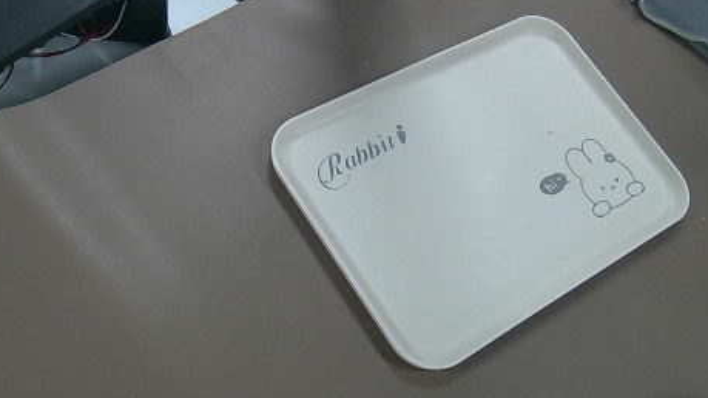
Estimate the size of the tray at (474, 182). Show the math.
Physical size: about 22.2 cm
Edge pixels: (409, 67), (558, 296)
Apparent size = sqrt((558 - 409)^2 + (296 - 67)^2) = 273 px
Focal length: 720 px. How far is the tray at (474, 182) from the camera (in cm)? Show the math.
Distance = focal length * physical size / apparent size = 720 * 22.2 / 273 = 58.5 cm
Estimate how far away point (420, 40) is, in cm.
60.8
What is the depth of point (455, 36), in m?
0.617
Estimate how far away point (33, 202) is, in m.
0.488
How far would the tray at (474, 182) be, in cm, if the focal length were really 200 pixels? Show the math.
Distance = focal length * physical size / apparent size = 200 * 22.2 / 273 = 16.3 cm
